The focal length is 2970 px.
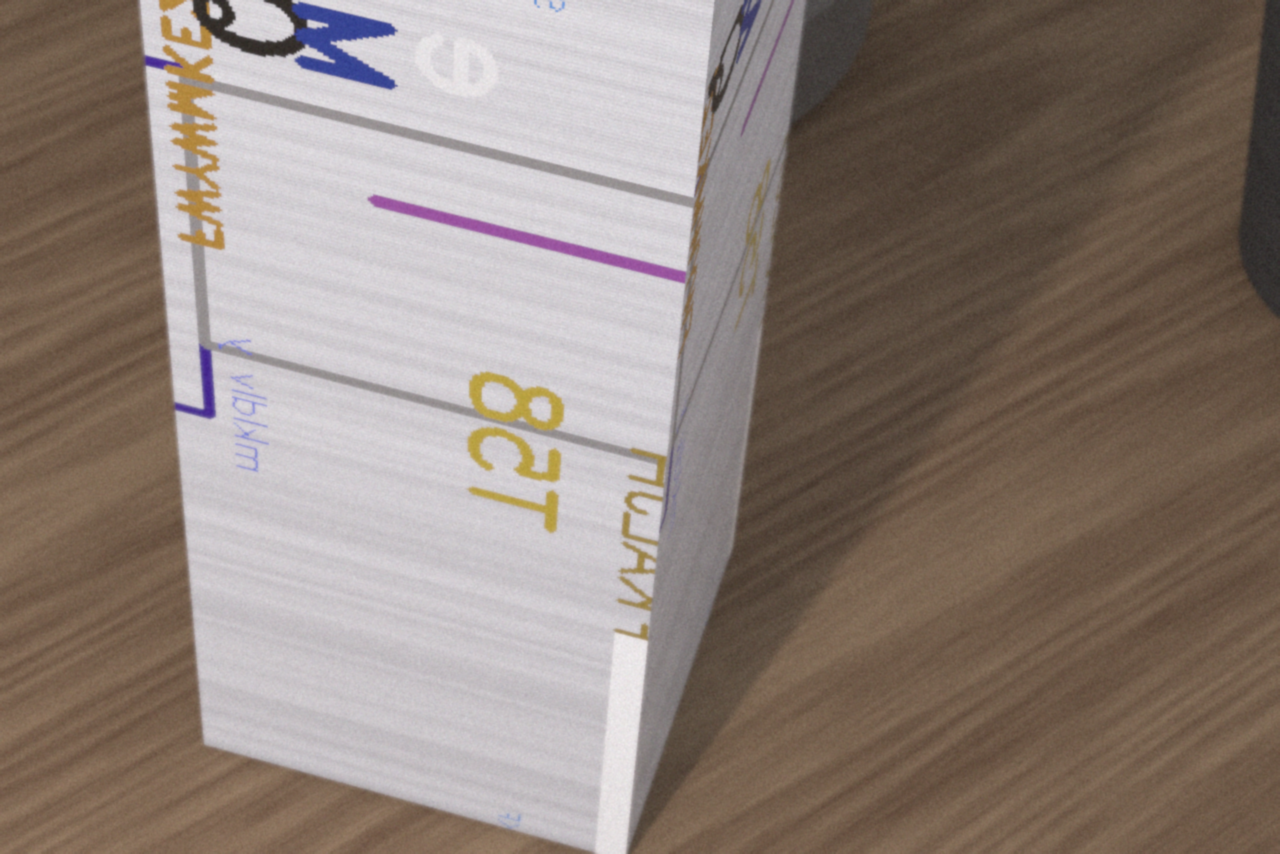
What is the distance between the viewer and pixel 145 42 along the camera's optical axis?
15.14 inches

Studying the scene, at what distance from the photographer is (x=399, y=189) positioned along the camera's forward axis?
391mm

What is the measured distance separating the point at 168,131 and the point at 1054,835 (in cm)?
20.2

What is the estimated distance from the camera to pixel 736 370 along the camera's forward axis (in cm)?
47.4

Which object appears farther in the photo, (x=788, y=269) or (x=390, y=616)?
(x=788, y=269)

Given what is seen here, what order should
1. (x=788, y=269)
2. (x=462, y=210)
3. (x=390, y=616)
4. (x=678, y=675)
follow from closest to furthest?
(x=462, y=210)
(x=390, y=616)
(x=678, y=675)
(x=788, y=269)

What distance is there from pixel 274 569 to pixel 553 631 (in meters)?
0.04

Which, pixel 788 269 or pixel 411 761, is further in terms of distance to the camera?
pixel 788 269

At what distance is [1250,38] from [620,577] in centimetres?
26.6

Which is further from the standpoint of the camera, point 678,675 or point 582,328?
point 678,675

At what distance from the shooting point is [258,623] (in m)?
0.47

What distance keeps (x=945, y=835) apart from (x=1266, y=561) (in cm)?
8.9

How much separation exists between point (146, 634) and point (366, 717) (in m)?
0.06

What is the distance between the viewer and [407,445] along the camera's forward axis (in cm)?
43.0

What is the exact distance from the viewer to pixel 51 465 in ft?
1.78

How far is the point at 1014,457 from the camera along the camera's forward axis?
558mm

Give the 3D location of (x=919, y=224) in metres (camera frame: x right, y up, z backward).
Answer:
(0.056, 0.041, -0.598)

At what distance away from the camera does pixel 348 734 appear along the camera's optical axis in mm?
489

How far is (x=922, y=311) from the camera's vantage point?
582 mm

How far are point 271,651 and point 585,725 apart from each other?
0.173 ft

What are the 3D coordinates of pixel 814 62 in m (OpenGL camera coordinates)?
(0.035, 0.074, -0.601)

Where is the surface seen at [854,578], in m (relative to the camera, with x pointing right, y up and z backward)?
(0.039, -0.027, -0.537)

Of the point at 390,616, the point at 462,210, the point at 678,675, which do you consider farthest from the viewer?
the point at 678,675
